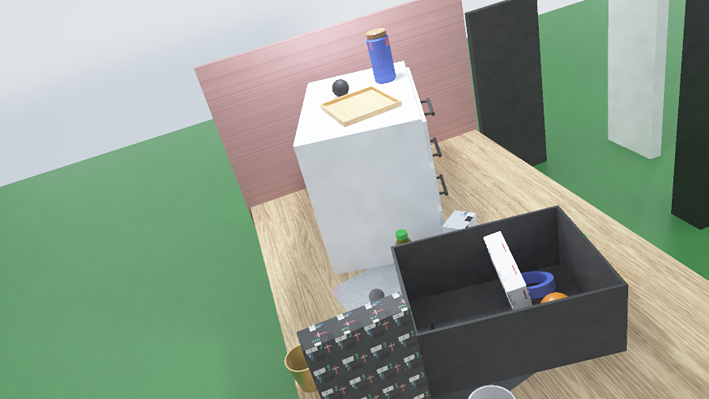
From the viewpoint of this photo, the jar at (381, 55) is 151 cm away.
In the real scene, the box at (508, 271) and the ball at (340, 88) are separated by 71 cm, point to point.
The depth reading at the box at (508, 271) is 111 cm.
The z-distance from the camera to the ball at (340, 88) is 151 cm.
